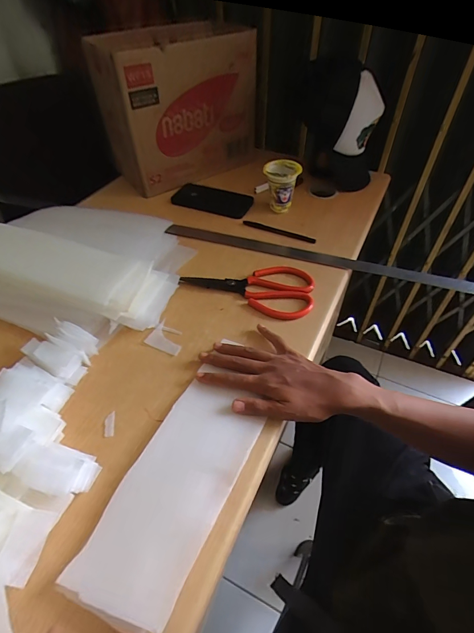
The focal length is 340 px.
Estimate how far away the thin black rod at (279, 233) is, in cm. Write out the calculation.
Opposite edges: (242, 221), (316, 242)
Real span ≈ 14.3 cm
Apparent span = √((316 - 242)² + (242 - 221)²) = 77 px
Depth = focal length × real span / apparent span = 340 × 14.3 / 77 = 63.1 cm
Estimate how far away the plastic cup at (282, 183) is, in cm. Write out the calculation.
Opposite edges: (282, 158), (282, 213)
Real span ≈ 10.5 cm
Apparent span = 213 - 158 = 55 px
Depth = focal length × real span / apparent span = 340 × 10.5 / 55 = 64.9 cm
